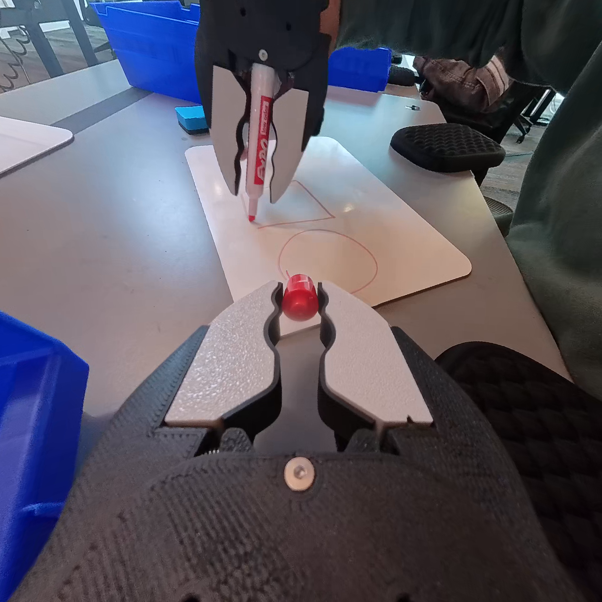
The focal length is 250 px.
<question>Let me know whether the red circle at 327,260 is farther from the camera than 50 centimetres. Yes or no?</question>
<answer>no</answer>
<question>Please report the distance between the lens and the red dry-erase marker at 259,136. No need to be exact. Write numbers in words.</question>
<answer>twenty-one centimetres</answer>
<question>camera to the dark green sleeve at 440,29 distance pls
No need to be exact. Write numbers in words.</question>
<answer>twenty-six centimetres</answer>
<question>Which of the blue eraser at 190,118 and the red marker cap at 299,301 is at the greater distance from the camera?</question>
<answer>the blue eraser</answer>
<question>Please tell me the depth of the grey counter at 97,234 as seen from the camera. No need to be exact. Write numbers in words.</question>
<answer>twenty-three centimetres</answer>
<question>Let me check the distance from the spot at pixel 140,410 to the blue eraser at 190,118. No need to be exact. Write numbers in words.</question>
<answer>forty-three centimetres</answer>
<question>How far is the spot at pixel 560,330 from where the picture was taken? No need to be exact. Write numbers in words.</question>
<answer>twenty centimetres</answer>
